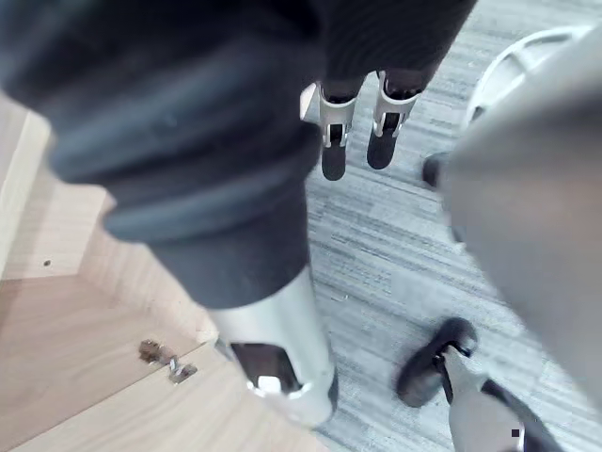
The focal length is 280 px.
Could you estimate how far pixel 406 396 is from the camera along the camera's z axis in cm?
51.8

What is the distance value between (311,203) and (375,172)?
0.14 m

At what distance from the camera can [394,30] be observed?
2.51 inches

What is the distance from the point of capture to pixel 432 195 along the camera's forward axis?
555mm

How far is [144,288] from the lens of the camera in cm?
59.4

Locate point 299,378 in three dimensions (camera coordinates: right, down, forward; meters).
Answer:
(0.002, 0.046, 0.094)

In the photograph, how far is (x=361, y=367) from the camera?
1.876 ft

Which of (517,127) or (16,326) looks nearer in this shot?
(517,127)

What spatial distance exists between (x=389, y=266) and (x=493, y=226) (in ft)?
1.48

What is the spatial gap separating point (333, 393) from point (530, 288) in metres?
0.10

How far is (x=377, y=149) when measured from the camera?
0.588 ft

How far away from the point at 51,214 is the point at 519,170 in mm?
744

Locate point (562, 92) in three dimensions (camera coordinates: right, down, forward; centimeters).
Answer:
(9.4, -5.0, 9.7)

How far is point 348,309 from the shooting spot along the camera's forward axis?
58.2cm

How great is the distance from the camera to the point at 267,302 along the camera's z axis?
77 millimetres

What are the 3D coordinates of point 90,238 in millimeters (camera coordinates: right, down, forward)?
(-443, 5, 629)

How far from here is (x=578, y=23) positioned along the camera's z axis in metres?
0.51

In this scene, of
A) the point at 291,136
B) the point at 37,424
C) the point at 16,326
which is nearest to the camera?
the point at 291,136

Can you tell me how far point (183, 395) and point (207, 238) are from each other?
0.47 metres

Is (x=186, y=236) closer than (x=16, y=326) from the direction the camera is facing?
Yes

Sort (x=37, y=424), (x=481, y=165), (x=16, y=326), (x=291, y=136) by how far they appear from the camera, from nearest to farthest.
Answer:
(x=291, y=136) → (x=481, y=165) → (x=37, y=424) → (x=16, y=326)

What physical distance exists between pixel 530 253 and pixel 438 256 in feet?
1.54

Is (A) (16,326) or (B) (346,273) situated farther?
(B) (346,273)
